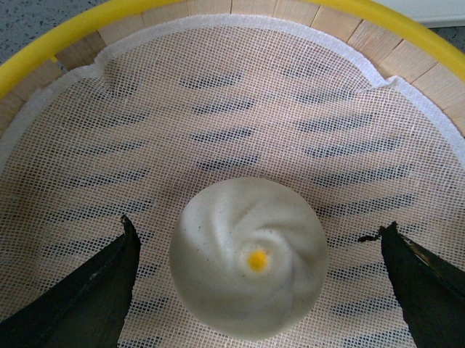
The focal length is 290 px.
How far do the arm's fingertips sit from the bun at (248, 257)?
1.8 cm
